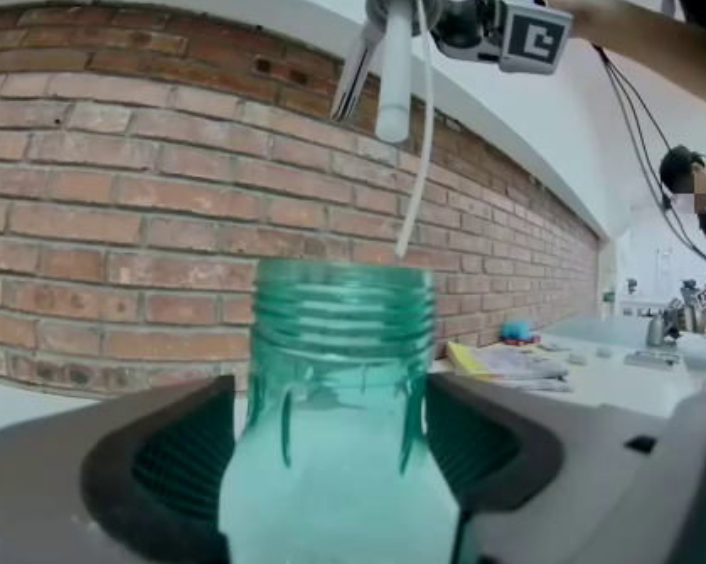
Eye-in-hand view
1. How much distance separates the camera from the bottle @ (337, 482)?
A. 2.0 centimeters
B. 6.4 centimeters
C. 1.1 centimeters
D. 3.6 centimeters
B
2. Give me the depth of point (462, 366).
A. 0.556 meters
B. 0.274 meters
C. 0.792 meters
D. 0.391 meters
A
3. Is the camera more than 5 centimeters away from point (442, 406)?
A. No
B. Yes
B
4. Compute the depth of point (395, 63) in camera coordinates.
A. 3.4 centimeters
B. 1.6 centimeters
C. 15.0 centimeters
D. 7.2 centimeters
C
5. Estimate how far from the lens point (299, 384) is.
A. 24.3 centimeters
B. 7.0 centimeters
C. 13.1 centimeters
B
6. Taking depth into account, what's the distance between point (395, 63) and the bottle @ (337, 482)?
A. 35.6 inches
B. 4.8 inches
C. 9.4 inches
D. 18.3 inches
C
